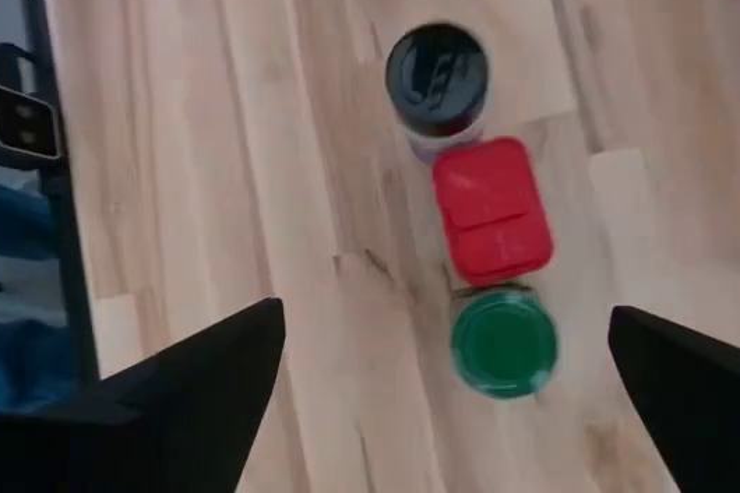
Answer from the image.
| Gripper-view vertical move to the lid at 437,66 | up |
| approach-axis distance from the jaw tips to the lid at 437,66 | 107 mm |
